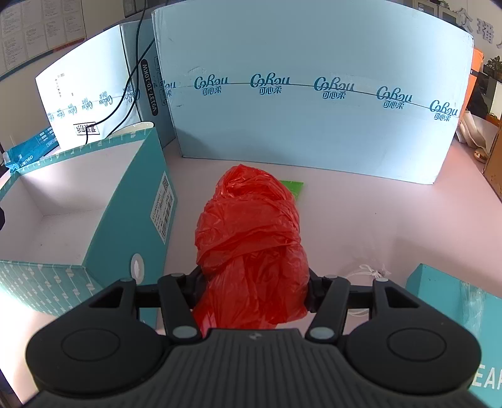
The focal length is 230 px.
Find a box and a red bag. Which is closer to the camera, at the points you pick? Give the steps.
Box: at (89, 213), depth: about 31.4 cm
Red bag: at (251, 258), depth: about 10.0 cm
Comparison: 10.0 < 31.4
Answer: red bag
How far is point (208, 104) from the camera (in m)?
0.32
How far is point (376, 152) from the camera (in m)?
0.31
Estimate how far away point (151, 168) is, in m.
0.23
